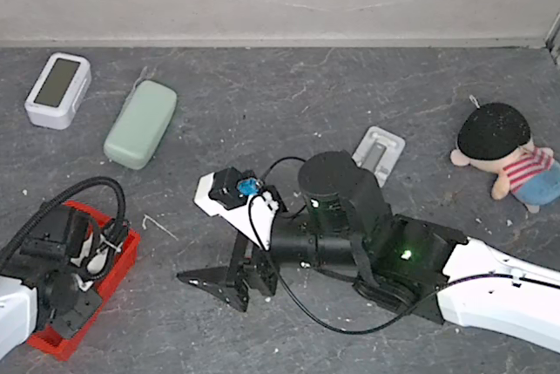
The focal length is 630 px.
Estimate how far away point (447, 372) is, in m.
0.848
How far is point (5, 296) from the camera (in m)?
0.584
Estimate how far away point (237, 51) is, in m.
1.225
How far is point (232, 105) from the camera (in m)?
1.146
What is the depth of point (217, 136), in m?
1.097
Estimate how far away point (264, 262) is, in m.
0.649
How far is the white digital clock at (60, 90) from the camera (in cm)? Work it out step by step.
Physical span: about 14.7 cm
Edge pixels: (41, 127), (78, 53)
Span in the image = sqrt((78 - 41)^2 + (127 - 53)^2) = 83 px
Distance = focal length * physical span / span in the image = 630 * 14.7 / 83 = 111.6 cm
